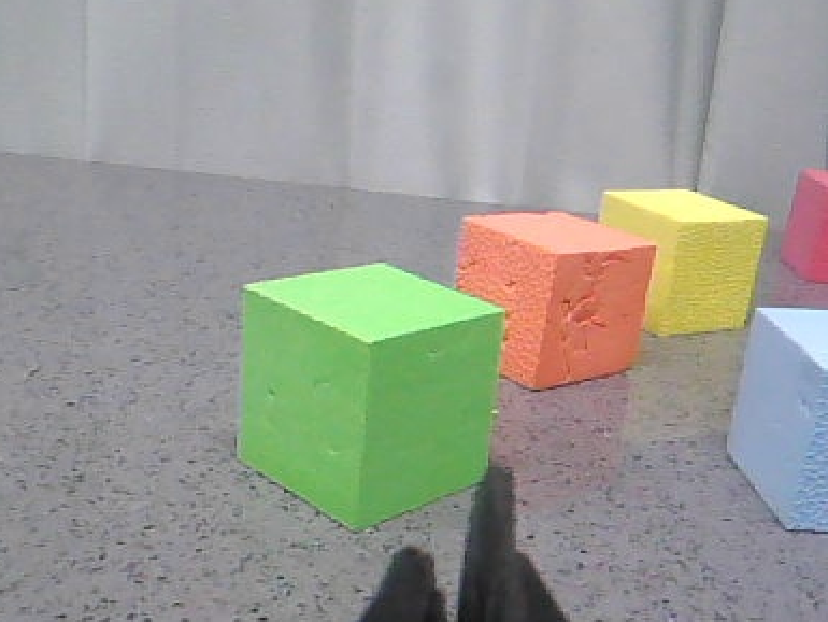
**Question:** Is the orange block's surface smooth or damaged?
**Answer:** The orange block's surface is damaged, with visible cracks and dents.

**Question:** gripper aperture needed for the green cube at 366,394?
**Answer:** Approximately 0.082 metres.

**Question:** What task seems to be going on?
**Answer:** A gripper seems to be positioned to pick up or sort foam-like blocks on a table.

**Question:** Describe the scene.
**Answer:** Several colored cubes sit on a speckled gray surface: green, orange, yellow, light blue, and a pinkish-red one cut off at the right edge. Dark gripper tips show at the bottom of the view. A pale curtain-like backdrop hangs behind the blocks.

